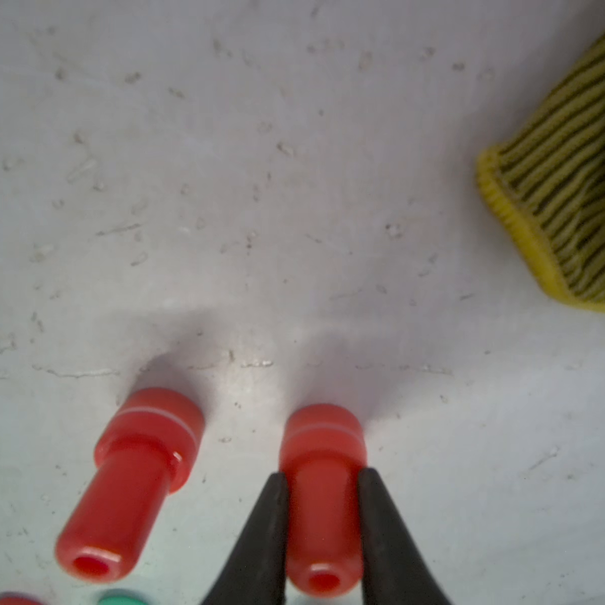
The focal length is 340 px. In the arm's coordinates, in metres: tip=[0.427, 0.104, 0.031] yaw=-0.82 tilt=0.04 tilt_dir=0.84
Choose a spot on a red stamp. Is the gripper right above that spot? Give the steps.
Red stamp: at (321, 518)
Where the gripper would land: (321, 488)
Gap right in the image ≈ 0.000 m
Gap up in the image ≈ 0.008 m (as if seen from straight overhead; perspective puts the point's pixel below the landing spot)
Image right, in the arm's axes = (cos(yaw), sin(yaw)) = (cos(-0.82), sin(-0.82)) = (0.682, -0.731)
Image up, in the arm's axes = (-sin(yaw), cos(yaw)) = (0.731, 0.682)
Move = gap right · image right + gap up · image up = 0.000 · (0.682, -0.731) + 0.008 · (0.731, 0.682) = (0.006, 0.005) m
New position = tip + move = (0.427, 0.104) + (0.006, 0.005) = (0.433, 0.109) m
Length of the move = √(0.006² + 0.005²) = 0.008 m
Lined up (within 0.02 m)? 0.008 < 0.02, so yes
